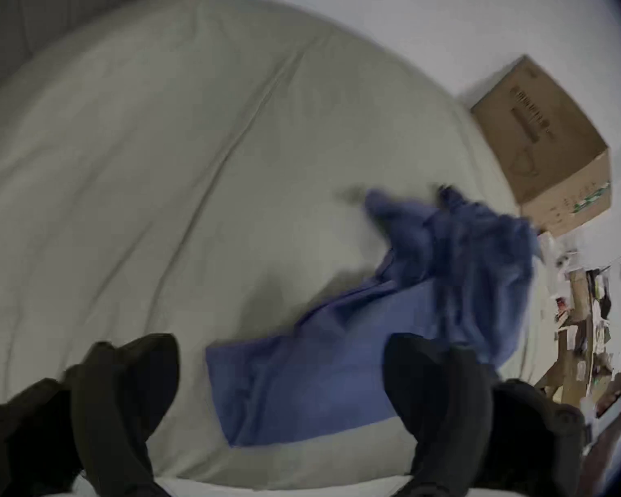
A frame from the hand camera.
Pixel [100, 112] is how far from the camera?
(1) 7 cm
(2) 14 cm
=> (2)
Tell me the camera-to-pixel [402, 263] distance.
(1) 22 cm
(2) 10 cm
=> (1)
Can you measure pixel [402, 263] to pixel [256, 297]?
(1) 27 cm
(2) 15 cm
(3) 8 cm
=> (2)
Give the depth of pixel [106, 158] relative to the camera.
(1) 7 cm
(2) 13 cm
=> (2)
